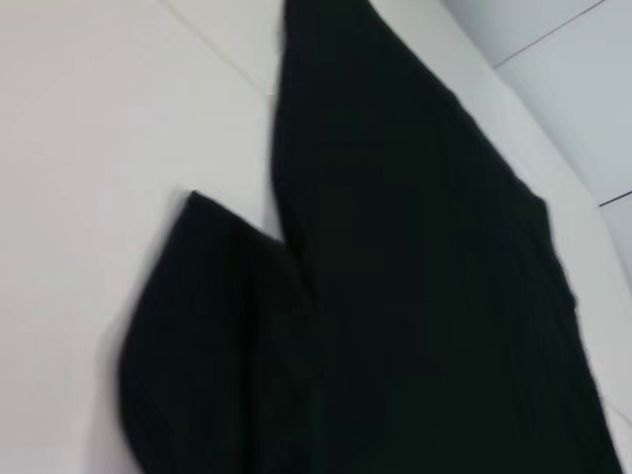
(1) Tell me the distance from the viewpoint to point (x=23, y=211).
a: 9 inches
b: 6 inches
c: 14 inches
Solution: a
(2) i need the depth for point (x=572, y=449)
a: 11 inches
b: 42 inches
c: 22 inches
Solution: c
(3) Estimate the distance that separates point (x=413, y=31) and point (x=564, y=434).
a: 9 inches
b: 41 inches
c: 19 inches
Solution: c
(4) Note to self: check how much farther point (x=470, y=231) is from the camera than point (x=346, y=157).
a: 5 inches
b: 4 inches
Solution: a
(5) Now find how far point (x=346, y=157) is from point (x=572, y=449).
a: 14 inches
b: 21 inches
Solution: a
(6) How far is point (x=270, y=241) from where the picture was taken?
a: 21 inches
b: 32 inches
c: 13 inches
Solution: c
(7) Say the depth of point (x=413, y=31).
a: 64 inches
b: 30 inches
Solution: b
